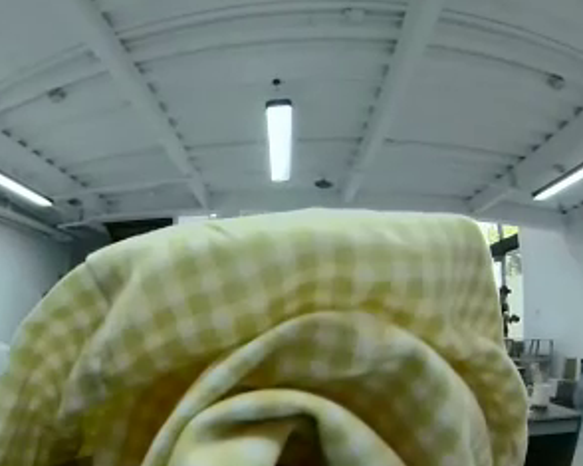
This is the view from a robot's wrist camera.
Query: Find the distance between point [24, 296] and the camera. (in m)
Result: 3.76m
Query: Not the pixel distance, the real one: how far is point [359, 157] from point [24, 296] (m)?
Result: 5.59m
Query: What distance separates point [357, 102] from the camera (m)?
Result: 2.76m
